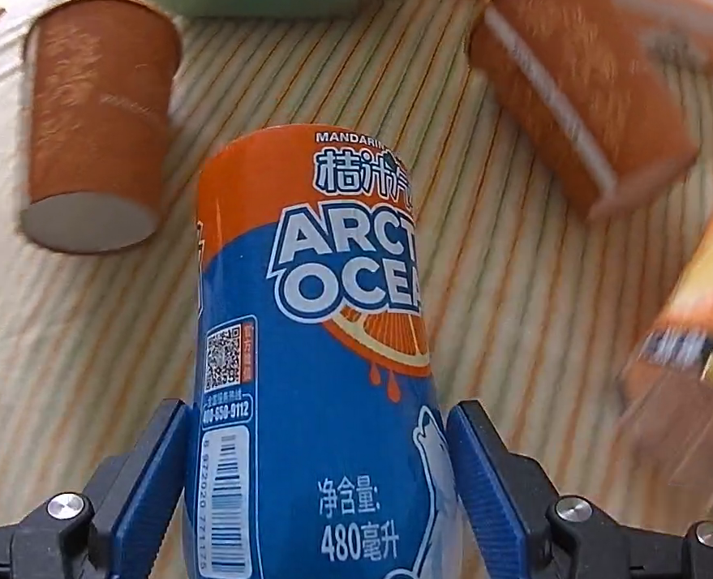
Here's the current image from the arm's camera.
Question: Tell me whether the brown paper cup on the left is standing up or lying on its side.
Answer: It is lying on its side with its white base showing.

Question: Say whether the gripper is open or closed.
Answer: Partly open, around an object

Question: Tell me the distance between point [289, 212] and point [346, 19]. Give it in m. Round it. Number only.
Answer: 0.17

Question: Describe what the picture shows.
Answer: A gripper's two jaws are on either side of a blue and orange Arctic Ocean drink container, with a brown paper cup and other items around it on a striped cloth.

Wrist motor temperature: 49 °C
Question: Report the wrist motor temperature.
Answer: 49 °C

